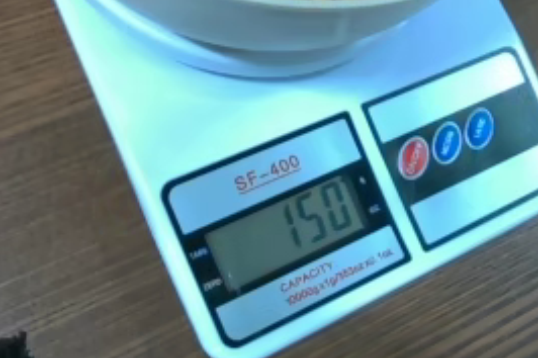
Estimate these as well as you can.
Need the display located at (x=310, y=219)'s length. (Unit: centimeters)
About 5.0 cm.

Compute the norm of the vector from the display located at (x=310, y=219) to the scale located at (x=334, y=164). (Unit: centimeters)
roughly 2.0 cm

Set the gripper width for the display located at (x=310, y=219): how wide is it (centimeters)?
Just about 1.9 cm.

